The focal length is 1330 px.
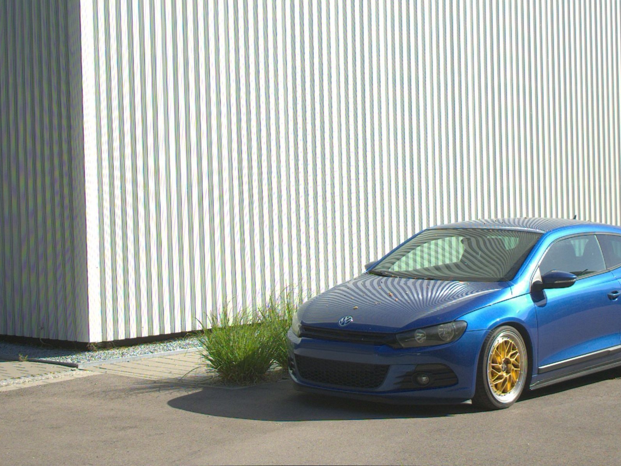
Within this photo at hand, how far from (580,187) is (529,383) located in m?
9.70

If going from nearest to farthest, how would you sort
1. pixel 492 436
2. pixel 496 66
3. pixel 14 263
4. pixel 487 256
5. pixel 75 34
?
1. pixel 492 436
2. pixel 487 256
3. pixel 75 34
4. pixel 14 263
5. pixel 496 66

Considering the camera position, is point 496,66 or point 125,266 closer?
point 125,266

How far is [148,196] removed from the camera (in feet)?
44.1

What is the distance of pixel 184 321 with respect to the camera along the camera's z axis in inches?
543

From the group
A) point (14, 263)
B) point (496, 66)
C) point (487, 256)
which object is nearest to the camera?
point (487, 256)

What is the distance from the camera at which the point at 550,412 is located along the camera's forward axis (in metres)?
9.97

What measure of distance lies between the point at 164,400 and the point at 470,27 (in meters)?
8.54

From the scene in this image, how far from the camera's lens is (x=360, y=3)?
1584cm

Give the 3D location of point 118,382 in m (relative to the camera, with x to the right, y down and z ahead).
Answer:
(-1.66, 1.29, 11.52)

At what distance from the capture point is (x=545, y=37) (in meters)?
18.6

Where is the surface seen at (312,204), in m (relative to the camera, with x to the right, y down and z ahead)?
(0.02, -0.32, 15.22)

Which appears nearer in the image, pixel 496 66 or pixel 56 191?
pixel 56 191

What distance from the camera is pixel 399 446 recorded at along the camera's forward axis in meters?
8.54

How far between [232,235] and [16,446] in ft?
19.7

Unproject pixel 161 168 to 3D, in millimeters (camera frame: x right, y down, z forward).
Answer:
(-1525, -655, 13609)

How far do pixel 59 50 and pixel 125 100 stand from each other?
0.84 meters

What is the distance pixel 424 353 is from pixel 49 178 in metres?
5.44

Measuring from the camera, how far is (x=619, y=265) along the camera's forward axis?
11.3m

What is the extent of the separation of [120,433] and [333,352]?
66.7 inches

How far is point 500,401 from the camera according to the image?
9.70 m

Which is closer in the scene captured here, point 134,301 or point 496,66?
point 134,301

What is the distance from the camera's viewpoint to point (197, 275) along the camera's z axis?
13.9 meters
